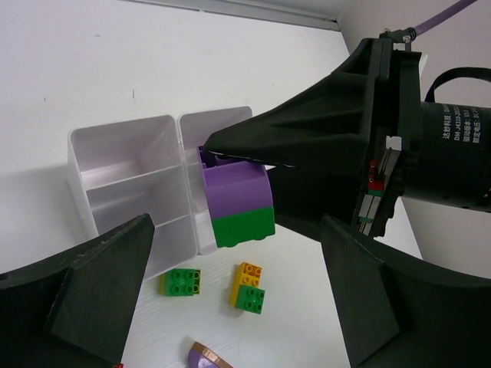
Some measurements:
**Given the green square brick near x=249, y=297, is the white tray near x=133, y=168 down or up from it in the picture?**
up

**Toward the green square brick near x=249, y=297: must the white tray near x=133, y=168 shift left or right in the frame?**
right

**Does the green square brick near x=249, y=297 span less than 0.9 inches in width? Write 1 for yes and 0 for no.**
0

